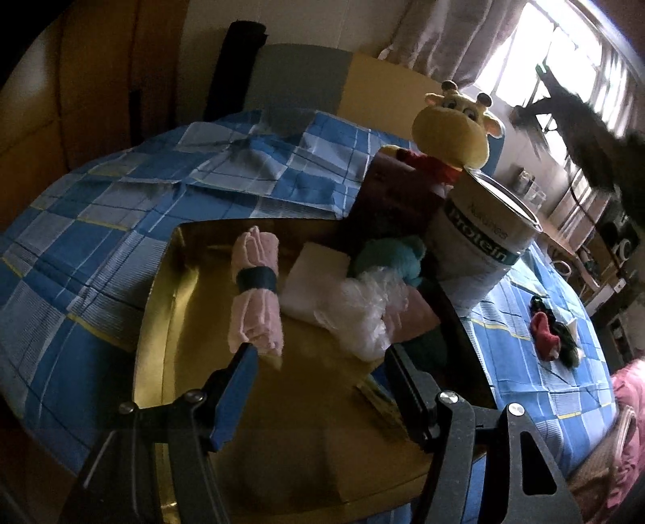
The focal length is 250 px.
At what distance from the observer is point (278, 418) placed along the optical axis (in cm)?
18.0

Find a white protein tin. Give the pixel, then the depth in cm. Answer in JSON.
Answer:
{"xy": [480, 238], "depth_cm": 22.3}

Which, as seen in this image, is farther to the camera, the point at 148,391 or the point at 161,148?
the point at 161,148

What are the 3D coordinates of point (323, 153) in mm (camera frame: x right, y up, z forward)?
(9, 307, 540)

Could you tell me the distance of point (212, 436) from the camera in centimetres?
6.1

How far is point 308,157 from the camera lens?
20.52 inches

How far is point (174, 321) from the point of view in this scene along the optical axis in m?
0.216

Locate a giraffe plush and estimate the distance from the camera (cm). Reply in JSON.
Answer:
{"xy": [456, 129], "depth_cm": 22.4}

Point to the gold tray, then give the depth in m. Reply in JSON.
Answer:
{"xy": [194, 323], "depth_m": 0.222}

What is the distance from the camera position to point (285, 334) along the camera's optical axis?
0.235 metres

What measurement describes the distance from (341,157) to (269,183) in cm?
23.8

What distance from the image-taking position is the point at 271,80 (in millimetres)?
710

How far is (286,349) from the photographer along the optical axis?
22.5 cm

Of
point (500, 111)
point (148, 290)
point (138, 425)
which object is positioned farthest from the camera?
point (500, 111)

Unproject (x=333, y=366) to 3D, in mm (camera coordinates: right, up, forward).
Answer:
(12, -80, 223)

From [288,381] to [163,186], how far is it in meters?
0.390

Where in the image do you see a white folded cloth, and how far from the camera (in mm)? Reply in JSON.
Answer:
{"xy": [311, 278], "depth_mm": 256}

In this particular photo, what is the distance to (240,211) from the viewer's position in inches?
13.74

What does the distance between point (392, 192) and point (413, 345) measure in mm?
186

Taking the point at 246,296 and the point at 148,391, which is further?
the point at 246,296

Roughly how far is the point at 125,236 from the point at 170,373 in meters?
0.227

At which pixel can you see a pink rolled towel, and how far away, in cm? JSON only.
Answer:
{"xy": [256, 298], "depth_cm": 19.9}

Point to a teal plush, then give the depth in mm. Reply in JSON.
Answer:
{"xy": [395, 258], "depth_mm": 240}
